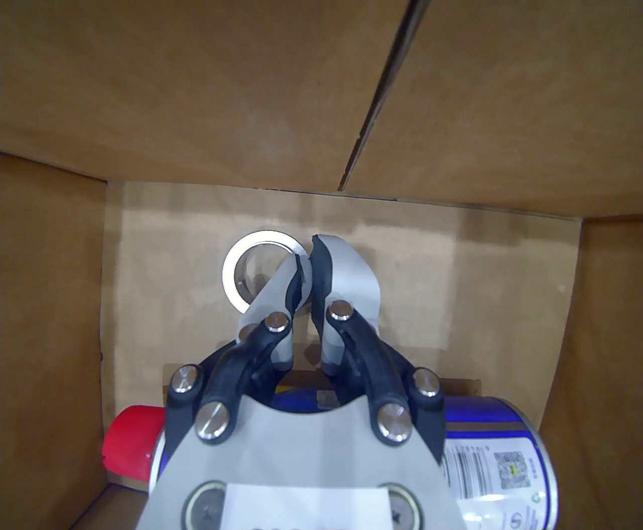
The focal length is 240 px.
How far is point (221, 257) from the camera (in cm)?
13.9
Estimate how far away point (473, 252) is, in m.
0.13
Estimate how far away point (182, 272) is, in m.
0.14
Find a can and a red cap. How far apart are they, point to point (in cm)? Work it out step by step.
Can: pixel (503, 452), depth ≈ 8.3 cm
Red cap: pixel (127, 442), depth ≈ 10.2 cm
Offset across the image ≈ 16.0 cm
Depth offset = 10.2 - 8.3 = 1.9 cm
Straight-line distance = √(offset across the image² + depth offset²) = √(16.0² + 1.9²) = 16.1 cm
